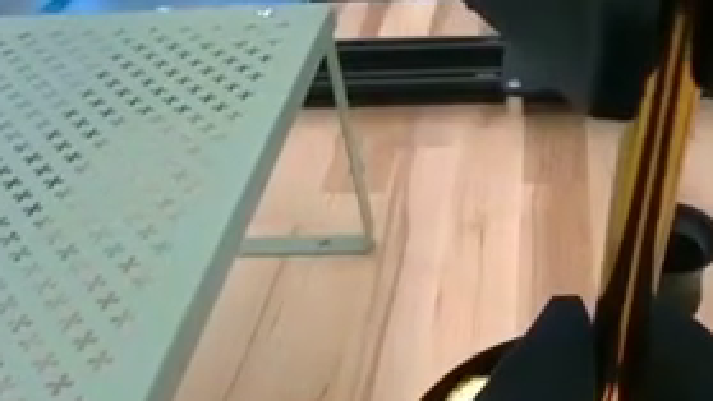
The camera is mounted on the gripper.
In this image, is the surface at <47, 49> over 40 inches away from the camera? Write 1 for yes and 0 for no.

0

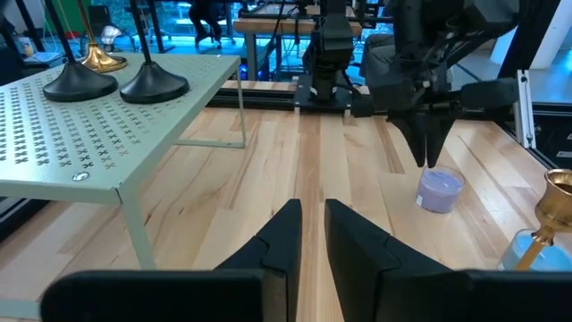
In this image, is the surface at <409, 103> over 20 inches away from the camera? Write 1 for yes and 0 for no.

0

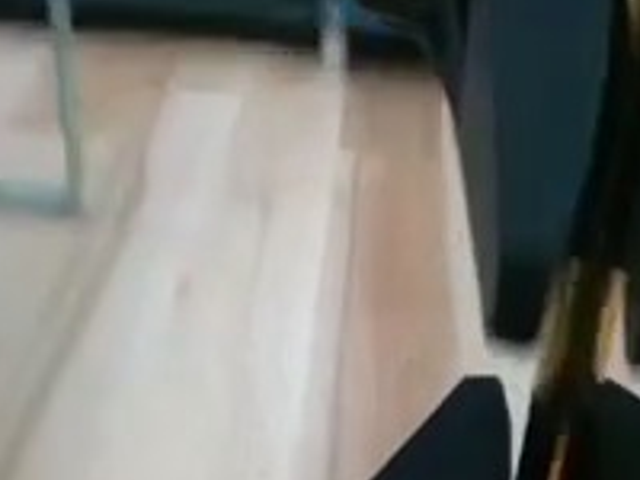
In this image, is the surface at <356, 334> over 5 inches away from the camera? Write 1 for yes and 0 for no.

1

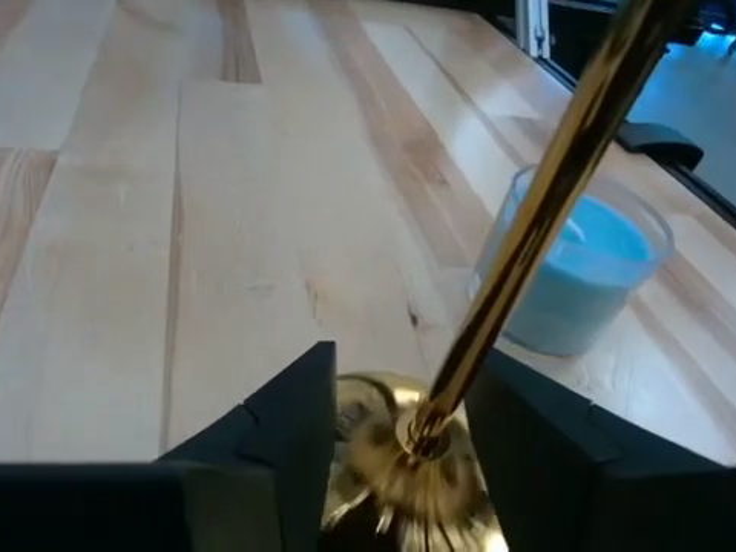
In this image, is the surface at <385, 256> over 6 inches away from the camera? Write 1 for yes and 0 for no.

1

